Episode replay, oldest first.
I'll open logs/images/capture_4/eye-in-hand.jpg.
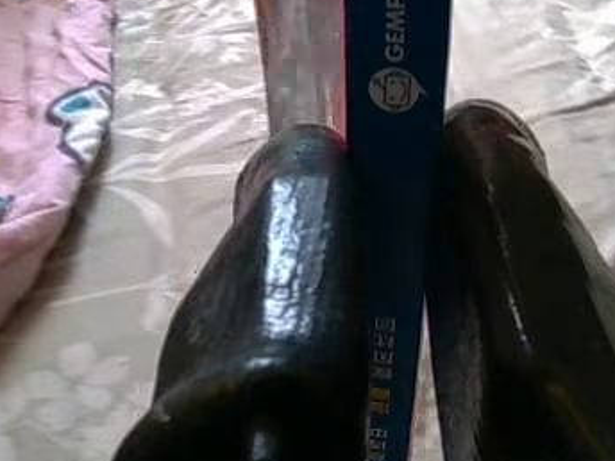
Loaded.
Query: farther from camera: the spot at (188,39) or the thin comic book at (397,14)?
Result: The spot at (188,39)
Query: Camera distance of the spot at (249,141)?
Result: 68.5 cm
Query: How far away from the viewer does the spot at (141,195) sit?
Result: 65.7 cm
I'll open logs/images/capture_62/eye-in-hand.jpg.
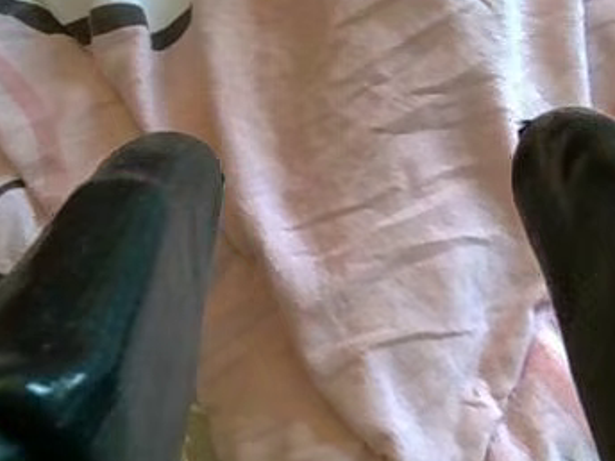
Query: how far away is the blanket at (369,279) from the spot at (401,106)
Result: 6.0 cm
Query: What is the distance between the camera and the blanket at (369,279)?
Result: 23.6 cm
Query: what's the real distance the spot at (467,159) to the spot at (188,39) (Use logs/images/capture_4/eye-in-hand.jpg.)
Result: 80.1 cm
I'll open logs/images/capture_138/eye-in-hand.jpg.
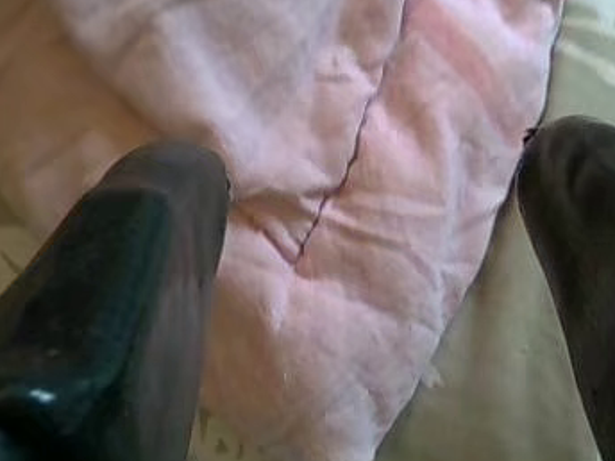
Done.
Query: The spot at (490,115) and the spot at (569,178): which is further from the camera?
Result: The spot at (490,115)
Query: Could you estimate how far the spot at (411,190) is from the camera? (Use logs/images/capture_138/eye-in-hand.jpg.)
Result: 17.5 cm
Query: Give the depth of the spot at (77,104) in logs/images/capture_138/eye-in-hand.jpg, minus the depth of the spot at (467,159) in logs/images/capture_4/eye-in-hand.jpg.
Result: 9.8 cm
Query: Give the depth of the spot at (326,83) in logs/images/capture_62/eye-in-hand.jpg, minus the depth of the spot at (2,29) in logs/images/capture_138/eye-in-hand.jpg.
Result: 7.3 cm
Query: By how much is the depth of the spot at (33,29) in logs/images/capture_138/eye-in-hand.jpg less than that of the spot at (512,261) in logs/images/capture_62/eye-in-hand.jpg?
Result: 6.9 cm
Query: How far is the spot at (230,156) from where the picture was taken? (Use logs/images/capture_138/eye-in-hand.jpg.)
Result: 16.4 cm
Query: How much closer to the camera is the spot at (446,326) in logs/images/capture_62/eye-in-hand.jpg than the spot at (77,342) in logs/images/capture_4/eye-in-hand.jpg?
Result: 31.3 cm
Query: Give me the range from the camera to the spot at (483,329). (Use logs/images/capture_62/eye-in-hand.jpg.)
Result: 24.0 cm
